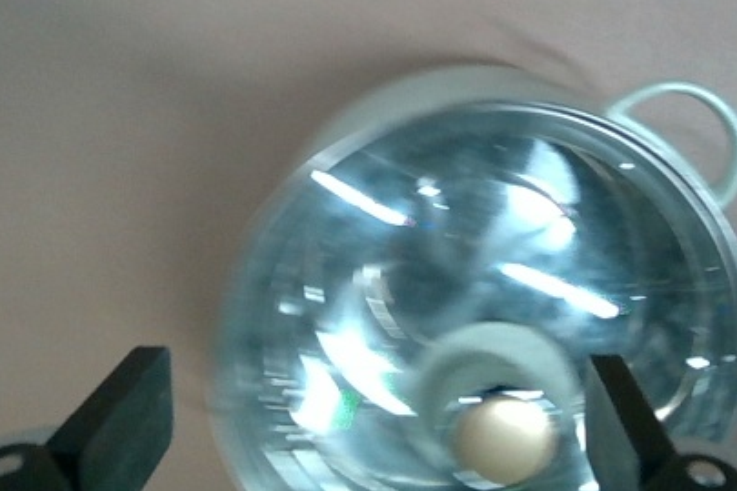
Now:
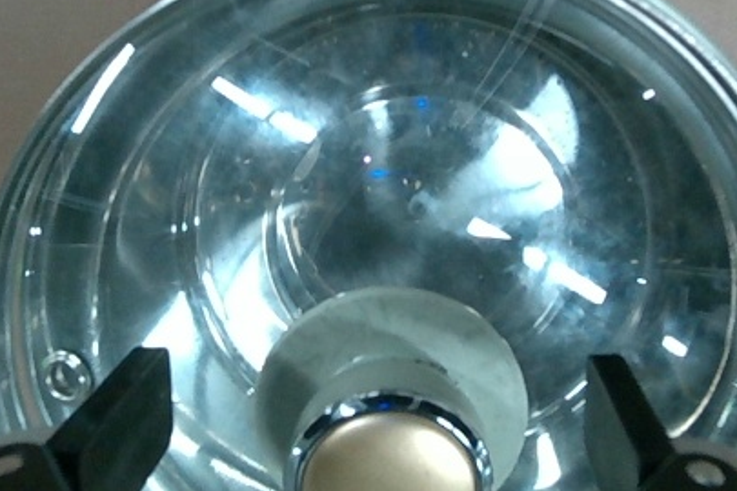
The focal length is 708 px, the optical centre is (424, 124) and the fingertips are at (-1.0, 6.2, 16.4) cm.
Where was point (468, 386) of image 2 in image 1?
[536, 382]
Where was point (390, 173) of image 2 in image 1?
[448, 236]
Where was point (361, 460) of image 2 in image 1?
[483, 429]
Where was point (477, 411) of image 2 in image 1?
[549, 392]
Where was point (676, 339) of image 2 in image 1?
[661, 338]
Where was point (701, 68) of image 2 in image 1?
[664, 168]
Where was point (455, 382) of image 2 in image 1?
[530, 380]
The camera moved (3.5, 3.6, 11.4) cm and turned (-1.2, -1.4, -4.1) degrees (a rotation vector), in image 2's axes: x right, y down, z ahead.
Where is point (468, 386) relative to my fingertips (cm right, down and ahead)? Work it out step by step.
Same point in image 1: (536, 382)
Lens distortion: small
With the camera's turn undone = (536, 382) rotated by (1.2, 1.4, 4.1) degrees = (535, 374)
Shift in x = 535 − 468 = 67 px
Pixels from centre = 535 − 424 = 111 px
Depth = (focal length × move right − pixels from centre × move ahead) ÷ shift = (708 × 3.5 − 111 × 11.4) ÷ 67 = (2478 − 1265.4) ÷ 67 = 1212.6 ÷ 67 = 18.1 cm
Right of the camera = (x − centre x) × depth ÷ focal length = (468 − 424) × 18.1 ÷ 708 = 1.1 cm
Down from the camera = (y − centre y) × depth ÷ focal length = (386 − 124) × 18.1 ÷ 708 = 6.7 cm
Offset = (right, down, depth) − fingertips = (1.1, 6.7, 18.1) − (-1.0, 6.2, 16.4) = (2.1, 0.5, 1.7) cm
Would closing now pinch that exact spot? no
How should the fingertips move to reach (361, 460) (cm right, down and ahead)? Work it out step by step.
Same point in image 1: (483, 429)
Lens distortion: small
With the camera's turn undone = (483, 429) rotated by (1.2, 1.4, 4.1) degrees = (479, 416)
Shift in x = 479 − 361 = 118 px
Pixels from centre = 479 − 424 = 55 px
Depth = (focal length × move right − pixels from centre × move ahead) ÷ shift = (708 × 3.5 − 55 × 11.4) ÷ 118 = (2478 − 627) ÷ 118 = 1851 ÷ 118 = 15.7 cm
Right of the camera = (x − centre x) × depth ÷ focal length = (361 − 424) × 15.7 ÷ 708 = -1.4 cm
Down from the camera = (y − centre y) × depth ÷ focal length = (460 − 124) × 15.7 ÷ 708 = 7.5 cm
Offset = (right, down, depth) − fingertips = (-1.4, 7.5, 15.7) − (-1.0, 6.2, 16.4) = (-0.4, 1.3, -0.7) cm
Would closing now pinch that exact spot? maybe
